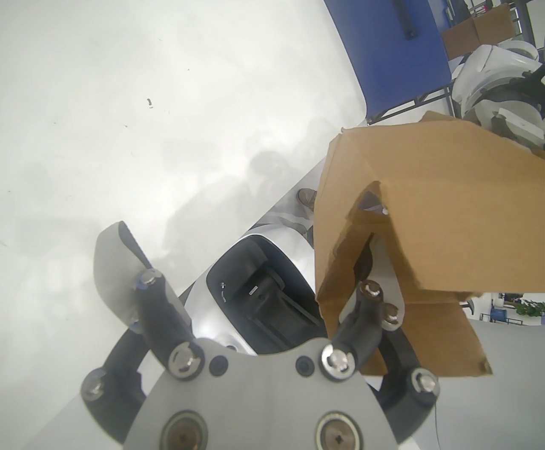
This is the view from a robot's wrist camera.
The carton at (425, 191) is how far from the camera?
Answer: Roughly 0.074 meters from the viewpoint.
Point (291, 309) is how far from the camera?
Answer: Roughly 0.808 meters from the viewpoint.
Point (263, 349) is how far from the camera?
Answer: Roughly 0.719 meters from the viewpoint.
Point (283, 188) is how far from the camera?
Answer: Roughly 0.363 meters from the viewpoint.
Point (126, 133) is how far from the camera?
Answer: Roughly 0.228 meters from the viewpoint.
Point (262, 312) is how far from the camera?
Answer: Roughly 0.776 meters from the viewpoint.
